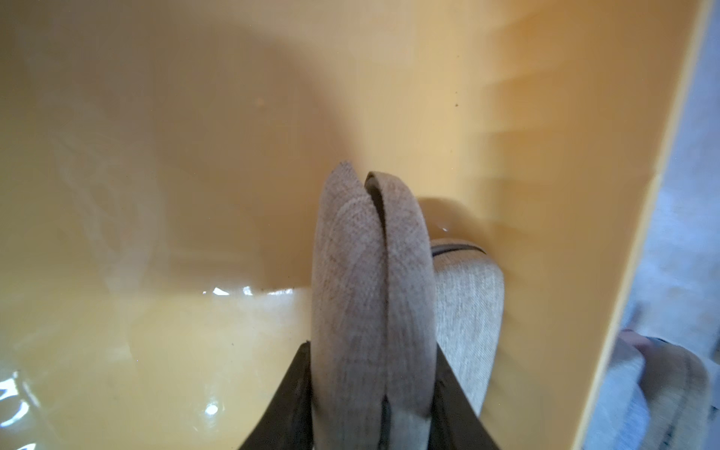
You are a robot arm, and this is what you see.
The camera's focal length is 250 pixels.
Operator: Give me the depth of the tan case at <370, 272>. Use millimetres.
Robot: Approximately 60 mm
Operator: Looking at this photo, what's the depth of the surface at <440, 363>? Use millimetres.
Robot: Approximately 66 mm
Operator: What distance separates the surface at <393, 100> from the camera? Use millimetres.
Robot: Approximately 112 mm
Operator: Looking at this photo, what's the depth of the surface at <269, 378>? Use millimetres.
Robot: Approximately 129 mm
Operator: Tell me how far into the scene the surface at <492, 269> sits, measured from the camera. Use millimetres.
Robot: Approximately 121 mm
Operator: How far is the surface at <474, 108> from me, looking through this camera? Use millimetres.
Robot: Approximately 123 mm
